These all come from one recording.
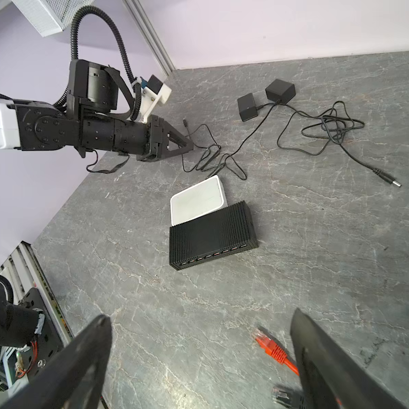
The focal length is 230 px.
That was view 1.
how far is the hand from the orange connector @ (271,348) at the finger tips About 21.5 centimeters
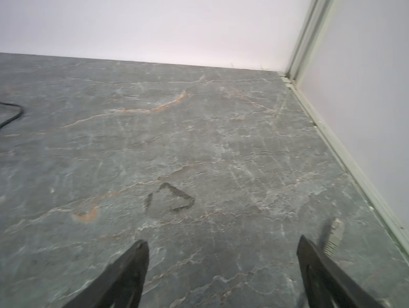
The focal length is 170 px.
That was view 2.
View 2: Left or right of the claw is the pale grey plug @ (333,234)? Right
